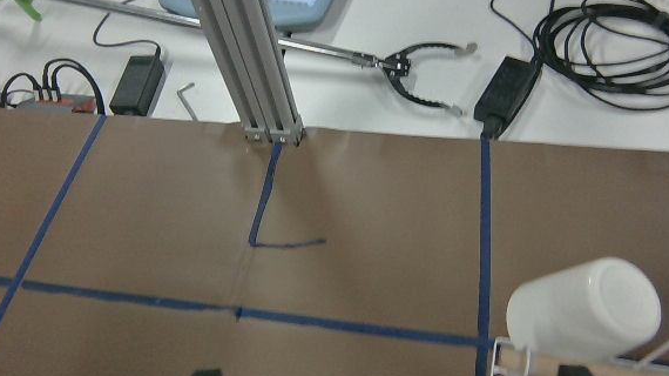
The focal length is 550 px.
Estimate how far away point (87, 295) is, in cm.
56.7
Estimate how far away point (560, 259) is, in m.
0.531
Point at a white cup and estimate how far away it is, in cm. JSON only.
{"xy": [590, 311], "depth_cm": 35.3}
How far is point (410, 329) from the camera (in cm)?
51.1
